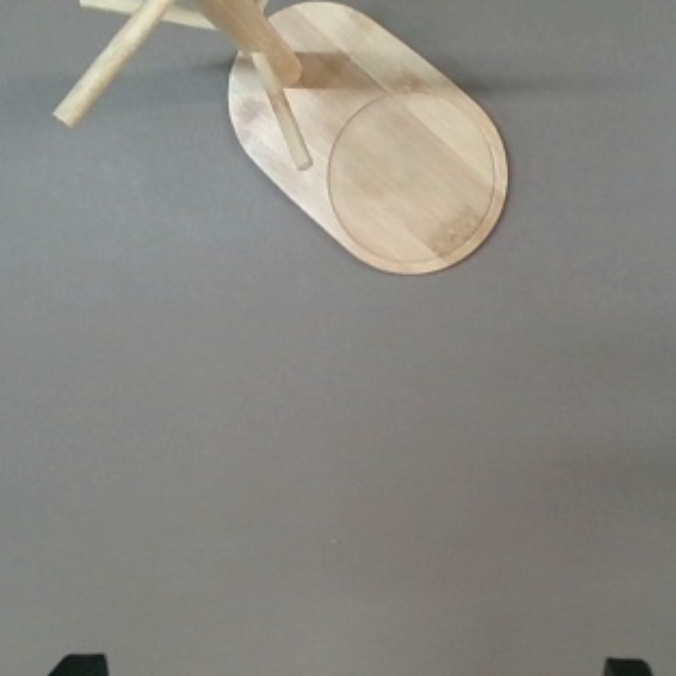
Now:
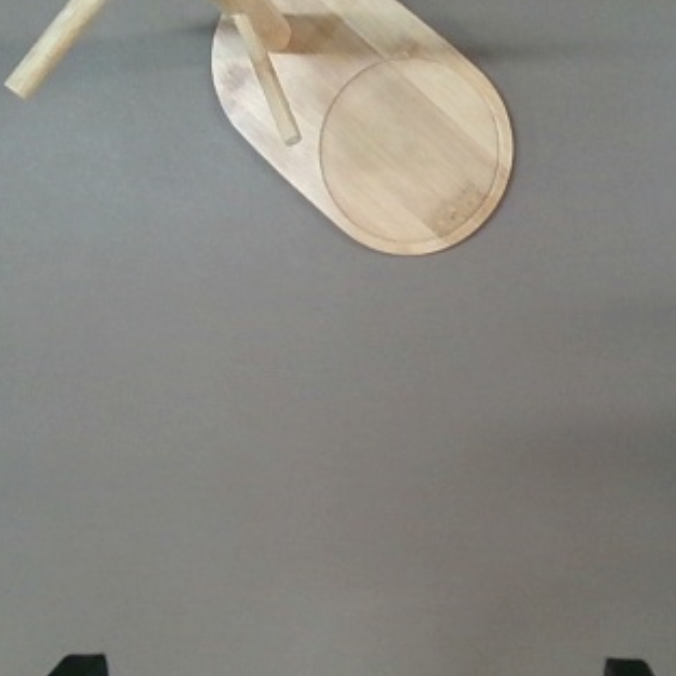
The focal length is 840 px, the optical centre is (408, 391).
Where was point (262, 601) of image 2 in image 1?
[271, 604]
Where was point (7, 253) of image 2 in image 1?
[34, 273]
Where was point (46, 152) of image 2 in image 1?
[73, 179]
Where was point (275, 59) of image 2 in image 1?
[288, 93]
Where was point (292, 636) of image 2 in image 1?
[300, 638]
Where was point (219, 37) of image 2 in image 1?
[235, 73]
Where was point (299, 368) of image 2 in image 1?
[307, 380]
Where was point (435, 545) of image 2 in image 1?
[436, 549]
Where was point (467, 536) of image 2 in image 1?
[467, 541]
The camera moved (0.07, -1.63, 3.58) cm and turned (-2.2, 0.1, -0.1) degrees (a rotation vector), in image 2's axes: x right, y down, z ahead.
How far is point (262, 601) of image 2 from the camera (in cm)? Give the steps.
In image 1: (271, 604)
Lens distortion: small
With the camera's turn undone = (271, 604) rotated by (2.2, -0.1, 0.1) degrees = (270, 570)
Shift in y = 570 - 601 = -31 px
Pixels from centre = 570 - 391 = 179 px
Depth = (focal length × move down - pixels from centre × move ahead) / shift = (840 × (-1.63) - 179 × 3.58) / (-31) = (-1369.2 - 640.82) / (-31) = -2010.02 / (-31) = 64.8 cm
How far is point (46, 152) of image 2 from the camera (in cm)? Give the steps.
In image 1: (73, 179)
Lens distortion: small
With the camera's turn undone = (73, 179) rotated by (2.2, -0.1, 0.1) degrees = (68, 144)
Shift in x = 68 - 46 = 22 px
Pixels from centre = 68 - 408 = -340 px
Depth = (focal length × move right - pixels from centre × move ahead) / shift = (840 × 0.07 - (-340) × 3.58) / 22 = (58.8 - (-1217.2)) / 22 = 1276 / 22 = 58.0 cm
